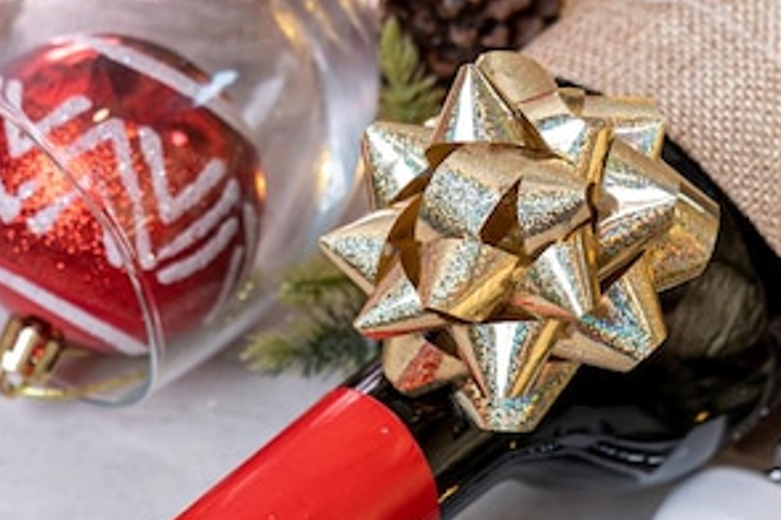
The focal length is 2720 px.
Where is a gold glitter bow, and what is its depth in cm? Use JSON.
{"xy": [519, 240], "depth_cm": 47.9}
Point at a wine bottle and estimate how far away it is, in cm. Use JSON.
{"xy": [429, 478], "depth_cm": 49.8}
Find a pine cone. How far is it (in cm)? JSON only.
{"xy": [471, 1], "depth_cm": 59.9}
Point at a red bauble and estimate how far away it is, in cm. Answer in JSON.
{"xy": [99, 179], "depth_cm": 53.9}
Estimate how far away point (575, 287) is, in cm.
47.7
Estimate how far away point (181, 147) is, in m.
0.548
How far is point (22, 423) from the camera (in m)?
0.591
